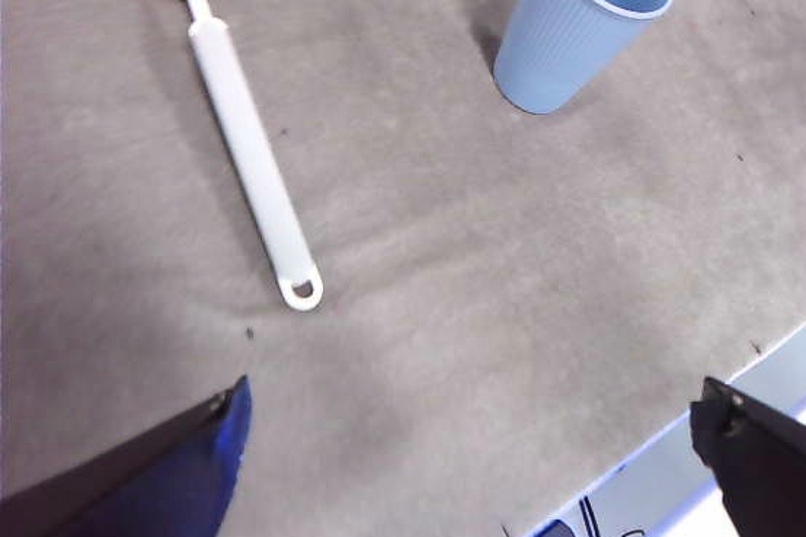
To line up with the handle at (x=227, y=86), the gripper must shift left.
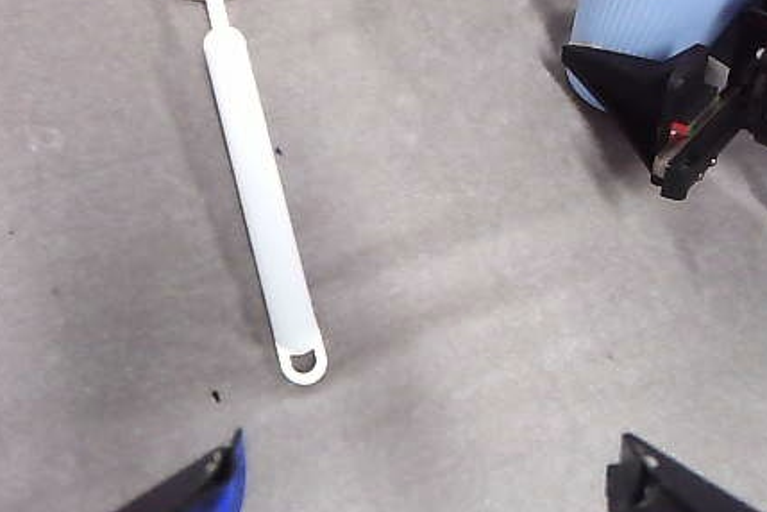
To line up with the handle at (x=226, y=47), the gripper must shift left.
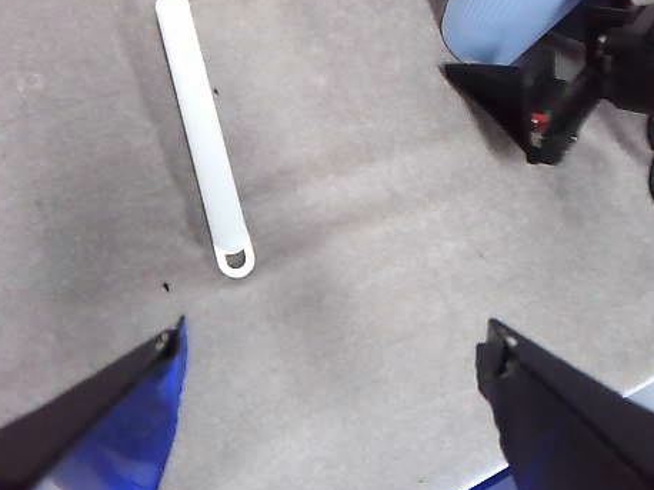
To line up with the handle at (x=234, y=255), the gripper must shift left.
